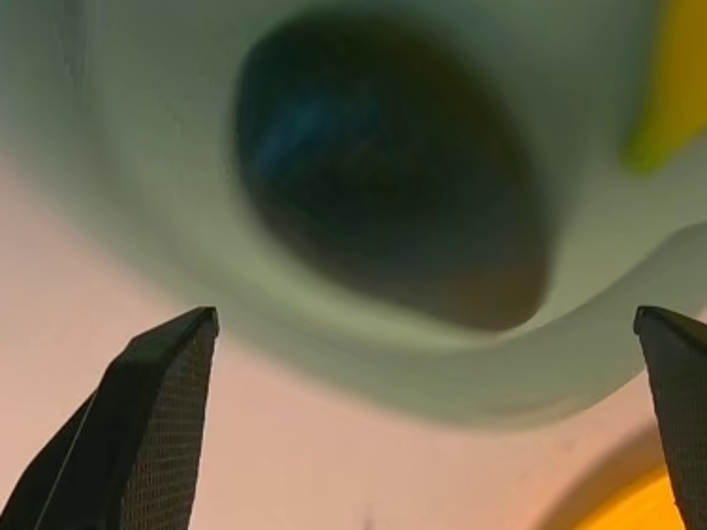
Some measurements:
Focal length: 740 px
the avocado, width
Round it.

In reality, the avocado is 9 centimetres wide.

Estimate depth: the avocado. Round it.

Measured from the camera, the avocado is 21 centimetres away.

